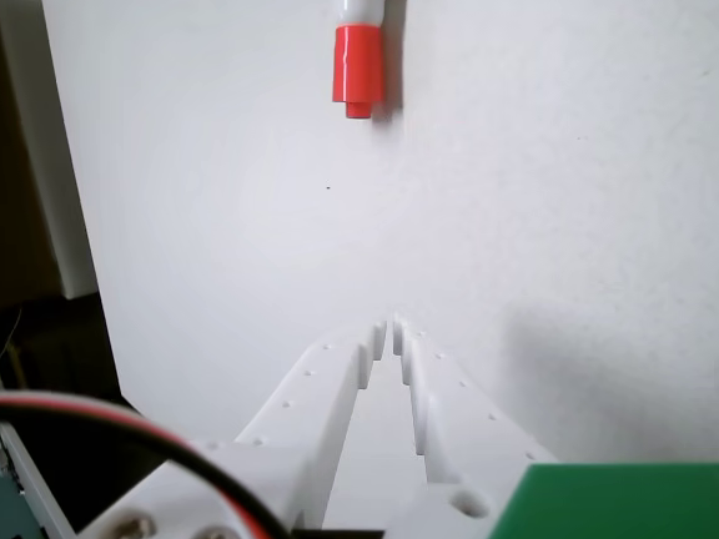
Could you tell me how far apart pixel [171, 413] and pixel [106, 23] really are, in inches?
12.3 in.
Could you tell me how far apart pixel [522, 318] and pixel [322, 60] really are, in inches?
4.7 in.
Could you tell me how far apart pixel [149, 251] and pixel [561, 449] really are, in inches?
12.0 in.
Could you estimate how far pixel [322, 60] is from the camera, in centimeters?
16.3 cm.
